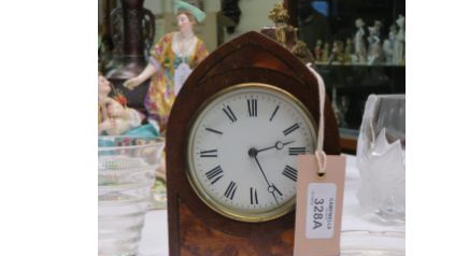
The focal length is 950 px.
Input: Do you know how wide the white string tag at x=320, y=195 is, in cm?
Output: 2.9
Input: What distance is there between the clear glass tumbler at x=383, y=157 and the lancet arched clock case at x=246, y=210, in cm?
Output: 33.9
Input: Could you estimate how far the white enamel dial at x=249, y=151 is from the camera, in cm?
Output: 64.5
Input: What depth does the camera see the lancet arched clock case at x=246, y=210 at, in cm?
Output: 65.4
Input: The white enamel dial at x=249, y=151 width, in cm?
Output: 9.3
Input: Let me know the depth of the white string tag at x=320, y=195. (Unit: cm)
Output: 63.6
